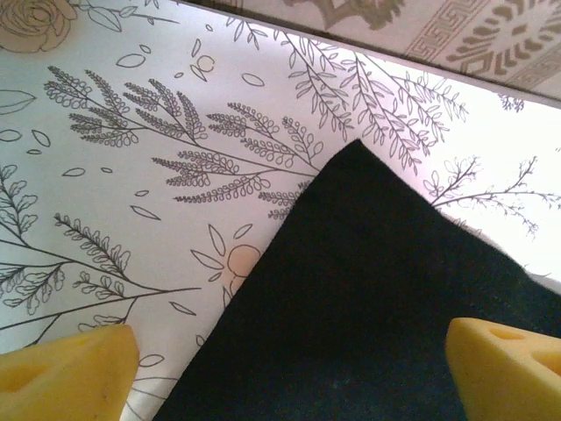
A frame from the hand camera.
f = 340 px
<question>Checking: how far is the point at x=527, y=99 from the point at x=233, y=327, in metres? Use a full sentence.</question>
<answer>Measured in 3D, the distance from the point at x=527, y=99 to the point at x=233, y=327 is 0.143m.</answer>
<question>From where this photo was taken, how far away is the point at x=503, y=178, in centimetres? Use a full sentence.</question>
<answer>The point at x=503, y=178 has a depth from the camera of 12.7cm.</answer>
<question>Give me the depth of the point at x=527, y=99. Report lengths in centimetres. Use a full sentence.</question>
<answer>The point at x=527, y=99 is at a depth of 13.7cm.</answer>
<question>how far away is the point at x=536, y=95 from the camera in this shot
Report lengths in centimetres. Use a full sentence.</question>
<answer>In this image, the depth of the point at x=536, y=95 is roughly 15.7cm.</answer>
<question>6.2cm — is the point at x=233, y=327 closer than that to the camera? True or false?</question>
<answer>false</answer>
